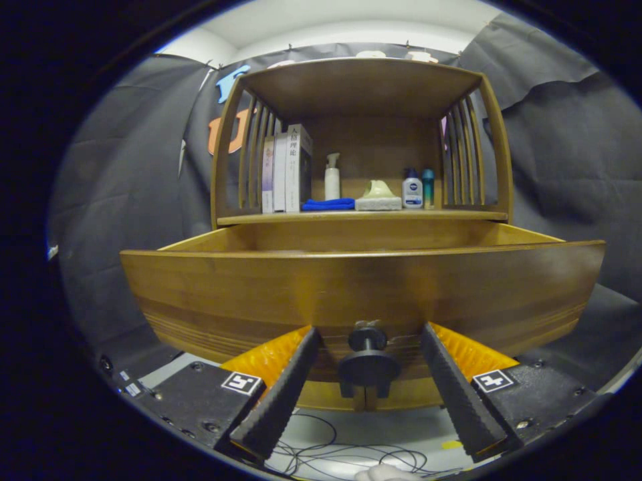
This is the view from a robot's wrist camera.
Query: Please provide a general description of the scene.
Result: A wide-angle view shows a wooden cabinet with an open shelf above a drawer that has been pulled out, with two gripper fingers in the foreground. Books, bottles, a tissue pack and a blue item stand on the shelf. Dark fabric hangs around the cabinet, and black cables lie on the pale surface below.
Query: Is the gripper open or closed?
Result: The gripper is open.
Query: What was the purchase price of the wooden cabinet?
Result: The purchase price of the cabinet cannot be determined from the photo.
Query: So how far away from us is the point @ (332, 177) in this picture? (Unit: cm)
Result: 61.6 cm
